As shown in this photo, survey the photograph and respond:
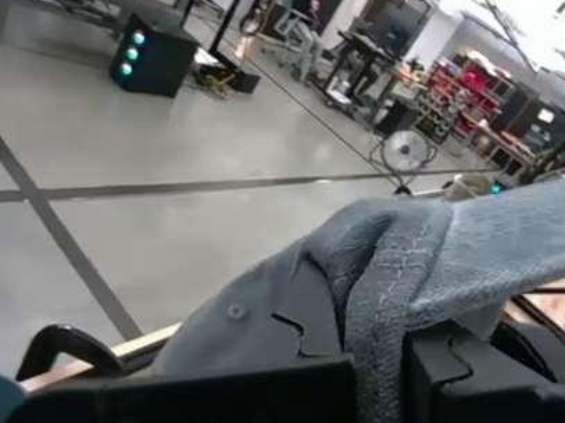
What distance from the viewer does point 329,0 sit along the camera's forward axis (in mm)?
4848

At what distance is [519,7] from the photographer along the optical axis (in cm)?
409.0

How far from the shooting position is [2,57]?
2996 mm

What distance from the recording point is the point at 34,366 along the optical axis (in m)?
0.539

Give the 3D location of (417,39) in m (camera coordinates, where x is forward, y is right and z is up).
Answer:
(4.695, 1.451, 1.852)

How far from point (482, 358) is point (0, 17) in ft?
13.020

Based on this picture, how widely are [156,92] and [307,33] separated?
2126mm

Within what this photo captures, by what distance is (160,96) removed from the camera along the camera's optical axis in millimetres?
3724

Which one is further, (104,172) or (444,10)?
(444,10)

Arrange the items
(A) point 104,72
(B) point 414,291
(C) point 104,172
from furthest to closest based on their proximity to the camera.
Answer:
(A) point 104,72
(C) point 104,172
(B) point 414,291

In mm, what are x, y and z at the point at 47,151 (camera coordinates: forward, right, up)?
(2425, -1177, 302)

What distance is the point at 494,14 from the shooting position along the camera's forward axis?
13.904 ft

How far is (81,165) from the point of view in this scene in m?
2.458

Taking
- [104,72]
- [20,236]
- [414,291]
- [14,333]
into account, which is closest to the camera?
[414,291]

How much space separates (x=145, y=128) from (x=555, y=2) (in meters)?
3.830

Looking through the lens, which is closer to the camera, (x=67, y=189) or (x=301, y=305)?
(x=301, y=305)

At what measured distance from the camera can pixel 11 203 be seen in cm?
201.6

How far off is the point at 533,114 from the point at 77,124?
3892 millimetres

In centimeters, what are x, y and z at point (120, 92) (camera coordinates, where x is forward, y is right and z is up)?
(342.4, -116.5, 86.7)

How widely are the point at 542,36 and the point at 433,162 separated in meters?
1.581

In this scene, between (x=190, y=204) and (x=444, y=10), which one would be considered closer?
(x=190, y=204)

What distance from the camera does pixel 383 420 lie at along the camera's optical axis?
0.068 meters

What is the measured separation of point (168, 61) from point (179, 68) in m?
0.112
